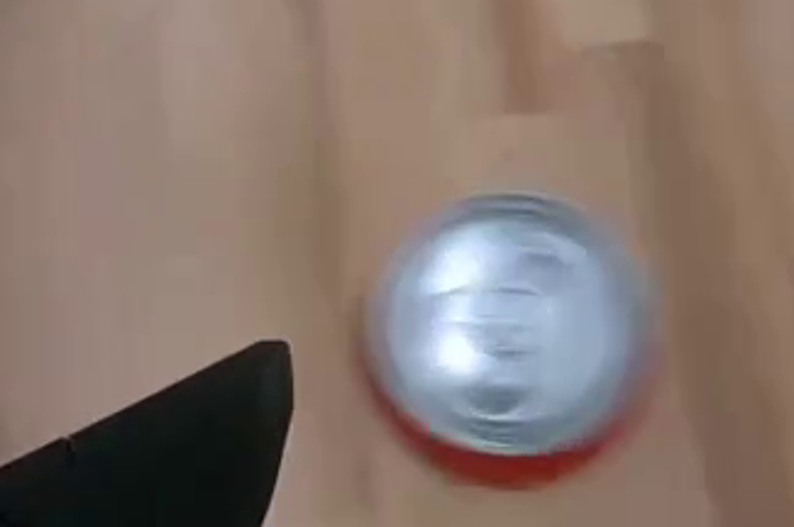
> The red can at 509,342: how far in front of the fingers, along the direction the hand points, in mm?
Roughly 44 mm.
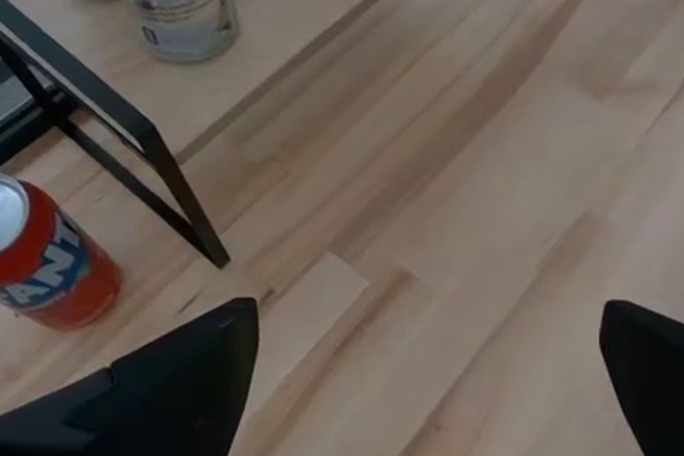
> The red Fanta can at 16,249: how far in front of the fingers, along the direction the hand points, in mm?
Roughly 173 mm.
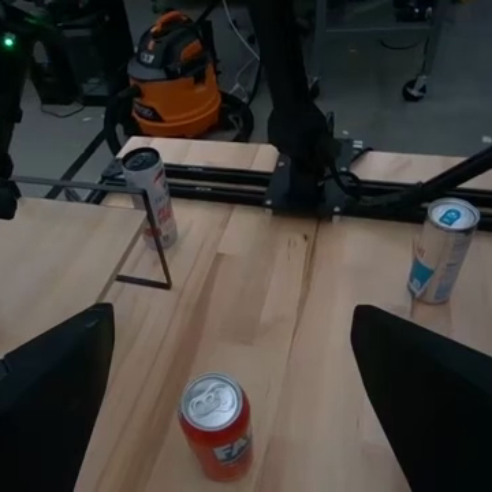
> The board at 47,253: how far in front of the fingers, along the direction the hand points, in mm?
Roughly 389 mm.
